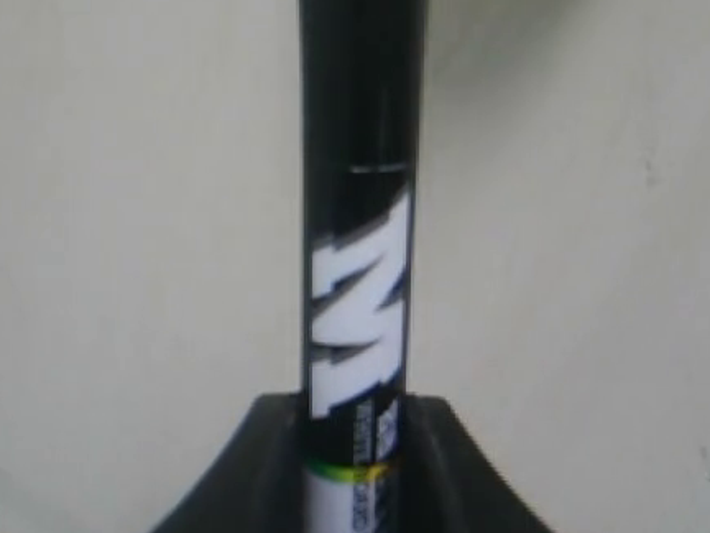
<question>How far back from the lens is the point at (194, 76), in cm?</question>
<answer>27.8 centimetres</answer>
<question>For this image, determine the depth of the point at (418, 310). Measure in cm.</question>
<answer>29.8 centimetres</answer>
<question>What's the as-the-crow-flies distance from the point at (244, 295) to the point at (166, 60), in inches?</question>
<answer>3.7 inches</answer>
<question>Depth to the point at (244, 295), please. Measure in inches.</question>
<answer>12.6 inches</answer>
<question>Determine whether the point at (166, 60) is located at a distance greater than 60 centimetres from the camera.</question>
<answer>No</answer>
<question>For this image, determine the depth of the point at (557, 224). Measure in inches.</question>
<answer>10.4 inches</answer>
